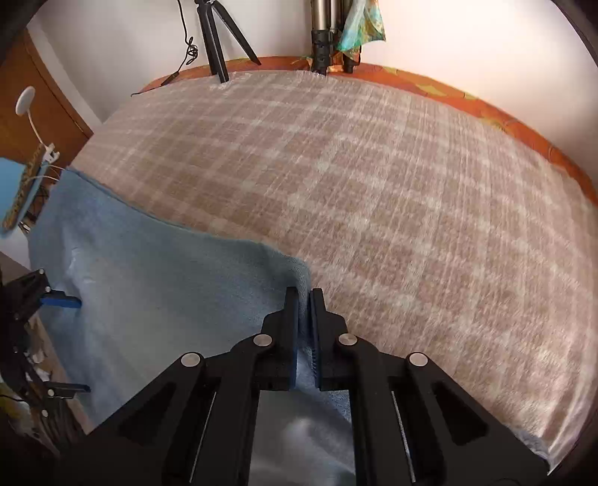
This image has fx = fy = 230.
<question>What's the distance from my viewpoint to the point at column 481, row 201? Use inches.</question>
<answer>I'd say 5.8 inches.</answer>
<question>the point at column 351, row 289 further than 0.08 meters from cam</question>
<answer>Yes.</answer>
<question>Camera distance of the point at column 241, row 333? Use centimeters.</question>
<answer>Somewhere near 12.5 centimeters.</answer>
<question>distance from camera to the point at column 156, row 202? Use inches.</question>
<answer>About 7.8 inches.</answer>
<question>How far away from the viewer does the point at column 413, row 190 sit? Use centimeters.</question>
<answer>I'd say 16.1 centimeters.</answer>
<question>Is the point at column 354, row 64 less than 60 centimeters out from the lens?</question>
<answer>Yes.</answer>
